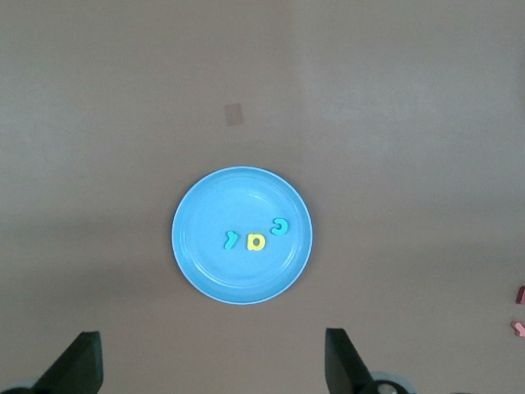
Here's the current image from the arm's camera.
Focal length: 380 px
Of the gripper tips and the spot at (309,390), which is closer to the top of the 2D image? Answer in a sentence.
The gripper tips are closer to the top edge than the spot at (309,390).

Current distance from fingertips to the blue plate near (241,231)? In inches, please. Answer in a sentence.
The distance separating the blue plate near (241,231) from the fingertips is 15.3 inches.

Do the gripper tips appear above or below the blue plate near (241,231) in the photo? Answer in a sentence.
The gripper tips appear below the blue plate near (241,231) in the photo.

